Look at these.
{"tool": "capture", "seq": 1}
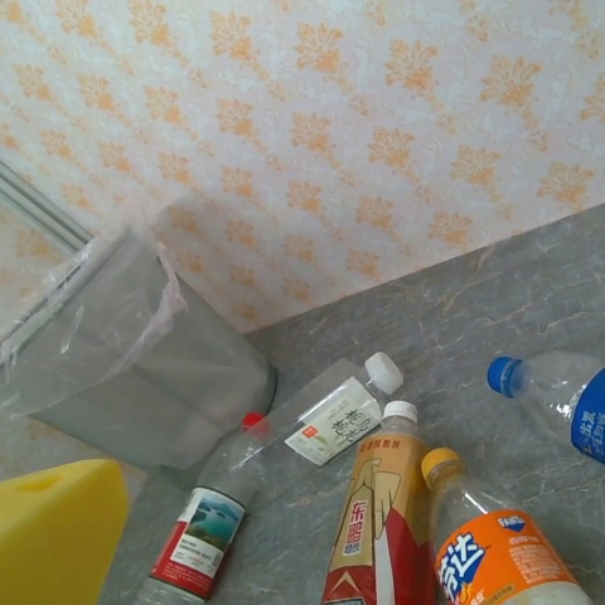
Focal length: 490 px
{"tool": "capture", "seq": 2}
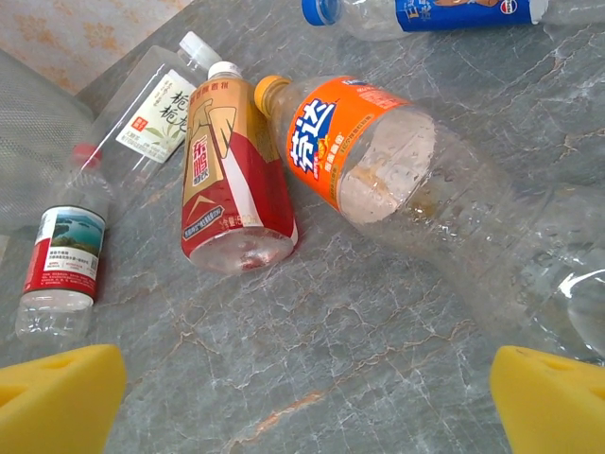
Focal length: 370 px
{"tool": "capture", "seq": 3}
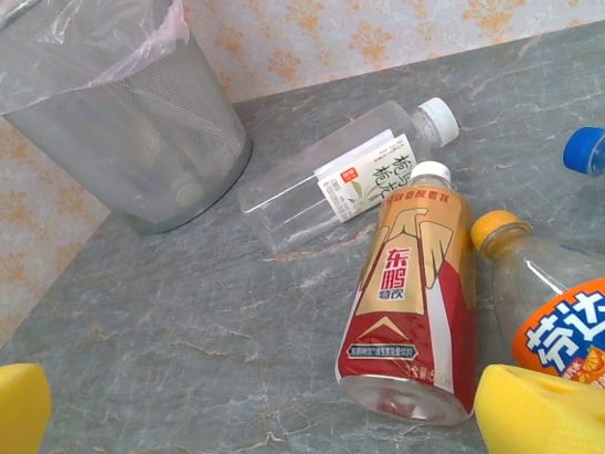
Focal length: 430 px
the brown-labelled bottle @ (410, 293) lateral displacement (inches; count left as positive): -3.2
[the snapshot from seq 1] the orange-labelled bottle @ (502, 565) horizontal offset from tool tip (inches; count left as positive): -2.8
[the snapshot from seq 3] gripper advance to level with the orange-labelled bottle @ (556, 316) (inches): 3.3
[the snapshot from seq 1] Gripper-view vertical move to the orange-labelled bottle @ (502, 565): down
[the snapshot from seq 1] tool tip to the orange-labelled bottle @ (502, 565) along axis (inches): 4.1
